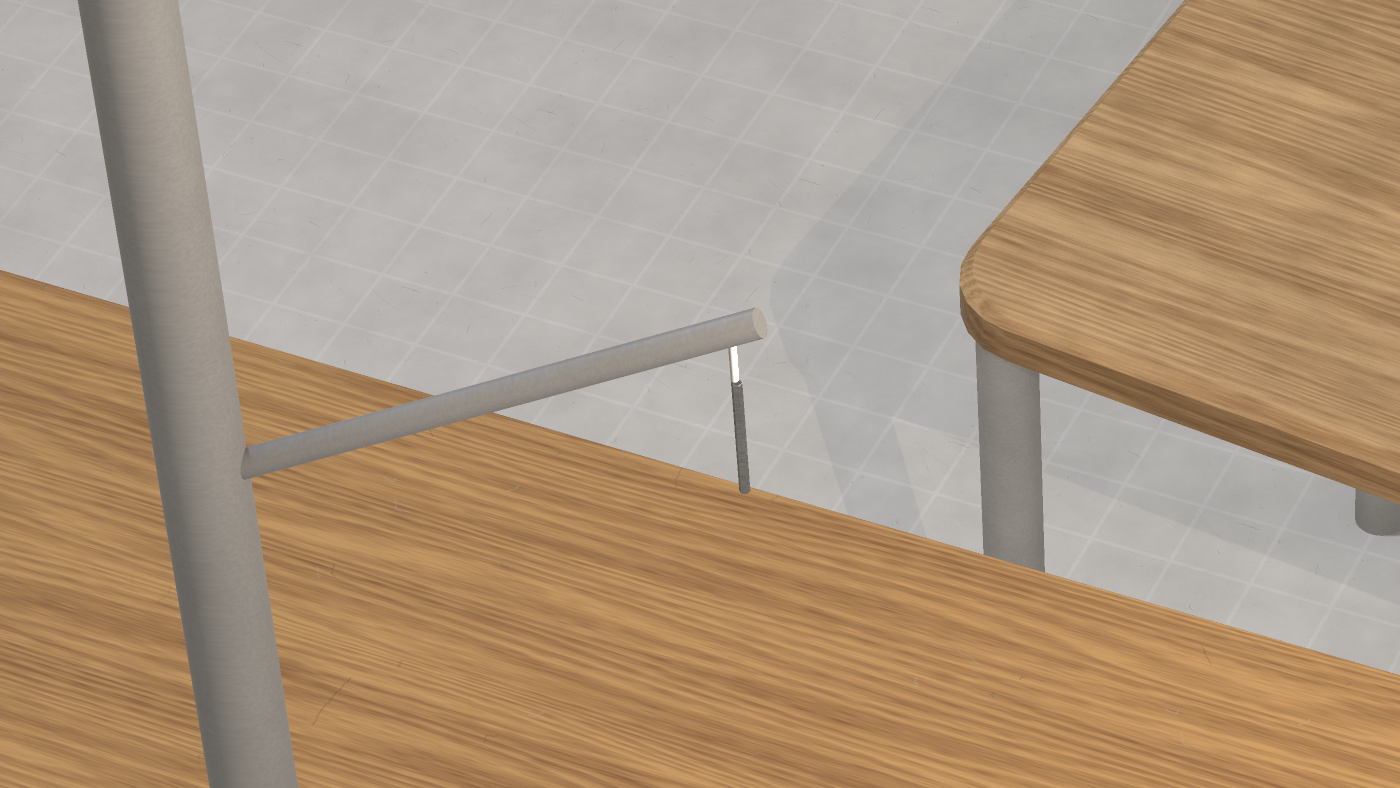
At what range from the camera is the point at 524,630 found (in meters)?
2.009

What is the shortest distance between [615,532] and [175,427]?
440mm

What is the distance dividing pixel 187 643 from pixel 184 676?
12.56 inches

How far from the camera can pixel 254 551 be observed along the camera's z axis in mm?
1662

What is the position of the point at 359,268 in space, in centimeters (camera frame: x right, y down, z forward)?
(-19.3, -7.1, 332.5)

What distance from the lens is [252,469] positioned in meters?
1.639

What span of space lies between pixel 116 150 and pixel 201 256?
0.145ft

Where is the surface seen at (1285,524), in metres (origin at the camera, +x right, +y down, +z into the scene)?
(0.312, 0.070, 3.125)

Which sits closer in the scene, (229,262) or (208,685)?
(208,685)

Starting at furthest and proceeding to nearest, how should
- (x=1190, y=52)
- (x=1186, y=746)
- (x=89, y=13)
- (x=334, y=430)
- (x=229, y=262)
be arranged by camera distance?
(x=229, y=262)
(x=1190, y=52)
(x=1186, y=746)
(x=334, y=430)
(x=89, y=13)

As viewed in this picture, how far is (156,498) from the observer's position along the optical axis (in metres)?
2.070

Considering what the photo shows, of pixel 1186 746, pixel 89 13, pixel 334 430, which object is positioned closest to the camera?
pixel 89 13

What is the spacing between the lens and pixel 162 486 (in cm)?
164.3

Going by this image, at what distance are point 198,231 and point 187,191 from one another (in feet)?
0.050

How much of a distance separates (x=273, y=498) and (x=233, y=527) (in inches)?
16.45

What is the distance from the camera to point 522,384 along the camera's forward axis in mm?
1602

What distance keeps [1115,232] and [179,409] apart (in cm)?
104.8

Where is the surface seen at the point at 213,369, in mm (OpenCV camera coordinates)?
(-134, -7, 1610)

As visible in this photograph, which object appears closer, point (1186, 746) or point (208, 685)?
point (208, 685)

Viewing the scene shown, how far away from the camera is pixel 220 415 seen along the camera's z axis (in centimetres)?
162.1

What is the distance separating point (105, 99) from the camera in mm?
1545

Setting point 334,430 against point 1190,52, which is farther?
point 1190,52

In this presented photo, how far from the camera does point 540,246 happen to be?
3330 mm
